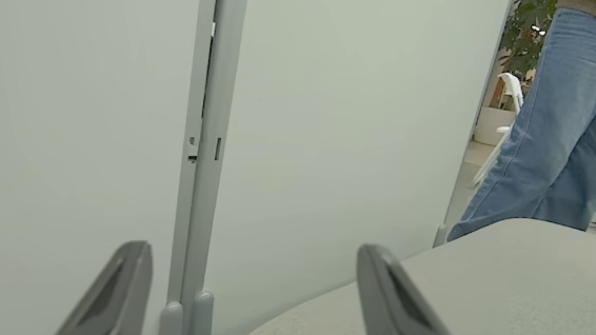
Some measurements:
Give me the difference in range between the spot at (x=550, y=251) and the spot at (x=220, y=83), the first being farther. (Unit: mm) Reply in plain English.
The difference in camera distance, the spot at (x=550, y=251) minus the spot at (x=220, y=83), is 209 mm.
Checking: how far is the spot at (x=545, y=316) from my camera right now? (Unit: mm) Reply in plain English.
The estimated depth of the spot at (x=545, y=316) from the camera is 661 mm.
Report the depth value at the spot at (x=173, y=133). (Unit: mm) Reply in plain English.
Seen from the camera, the spot at (x=173, y=133) lies at a depth of 699 mm.
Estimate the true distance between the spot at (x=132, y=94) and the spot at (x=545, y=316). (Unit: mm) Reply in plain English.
The real-world distance between the spot at (x=132, y=94) and the spot at (x=545, y=316) is approximately 588 mm.
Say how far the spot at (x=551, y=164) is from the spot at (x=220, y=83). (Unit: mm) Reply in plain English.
As the crow flies, the spot at (x=551, y=164) to the spot at (x=220, y=83) is 1026 mm.
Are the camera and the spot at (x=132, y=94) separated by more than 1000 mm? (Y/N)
N
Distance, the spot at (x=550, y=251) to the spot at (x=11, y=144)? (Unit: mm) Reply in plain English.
The actual distance between the spot at (x=550, y=251) and the spot at (x=11, y=144) is close to 890 mm.
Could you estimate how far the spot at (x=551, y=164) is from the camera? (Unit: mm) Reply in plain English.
The picture puts the spot at (x=551, y=164) at a depth of 1418 mm.
